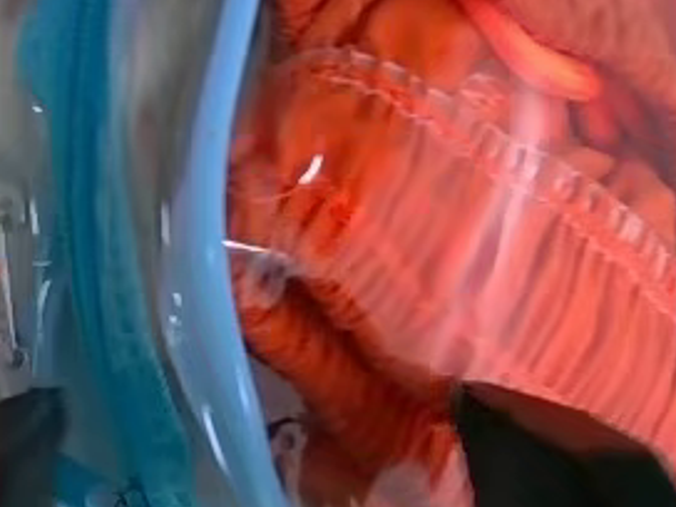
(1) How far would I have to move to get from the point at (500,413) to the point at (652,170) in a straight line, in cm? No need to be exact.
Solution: ~5 cm
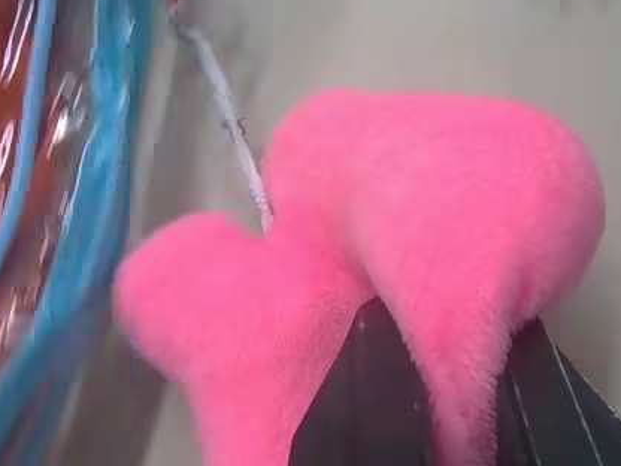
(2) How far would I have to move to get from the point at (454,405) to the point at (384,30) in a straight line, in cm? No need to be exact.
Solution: ~14 cm
